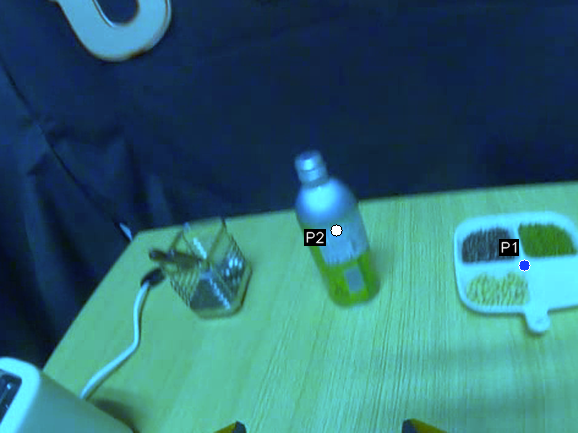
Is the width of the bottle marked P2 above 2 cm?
Yes.

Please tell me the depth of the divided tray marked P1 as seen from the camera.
Roughly 42.2 cm from the viewpoint.

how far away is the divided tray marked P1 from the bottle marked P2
I'd say 22.6 cm.

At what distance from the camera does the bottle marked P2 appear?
38.8 cm from the camera.

